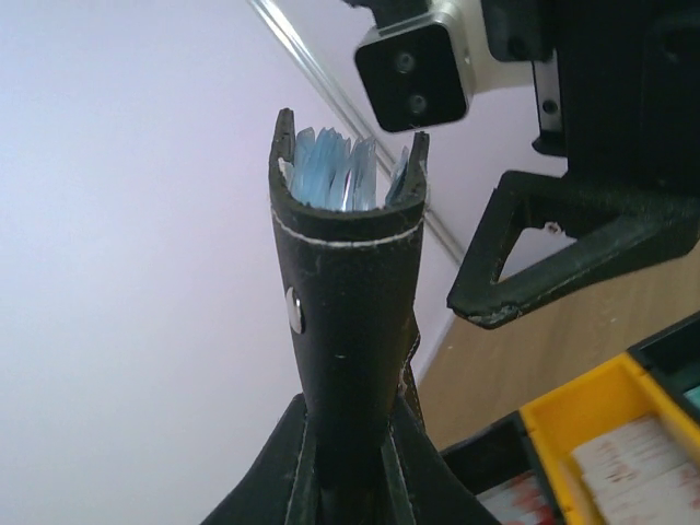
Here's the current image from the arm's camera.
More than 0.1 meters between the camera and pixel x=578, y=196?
yep
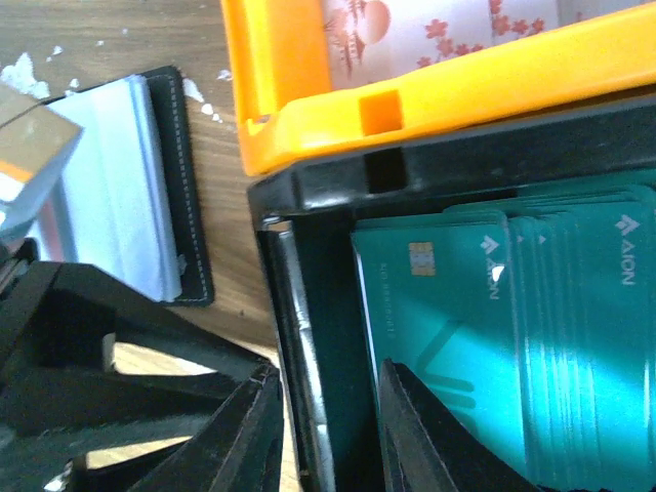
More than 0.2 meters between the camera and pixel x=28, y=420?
nope
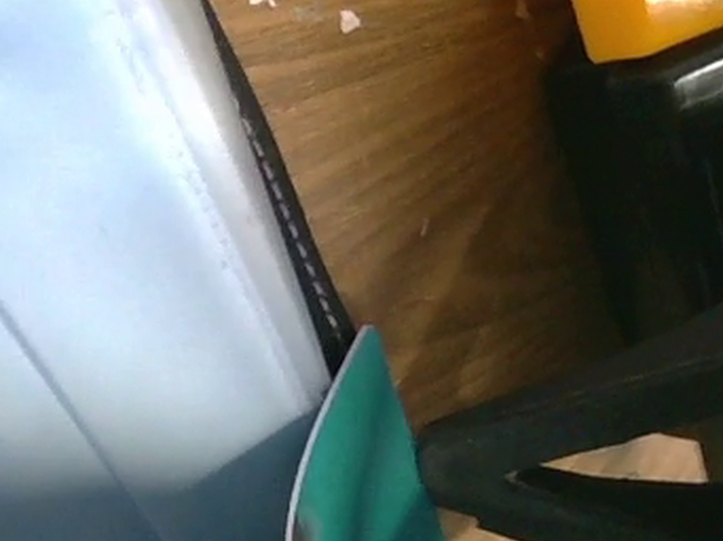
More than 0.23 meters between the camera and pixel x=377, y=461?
nope
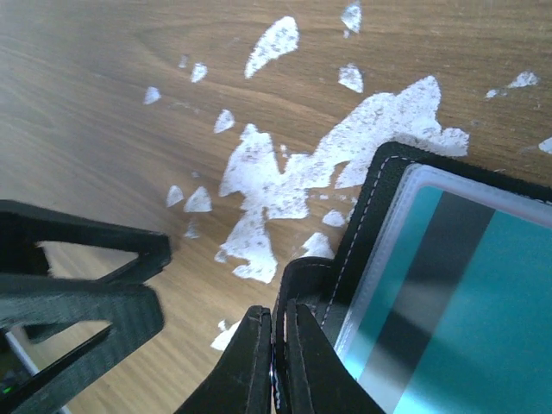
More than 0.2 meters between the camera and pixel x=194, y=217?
nope
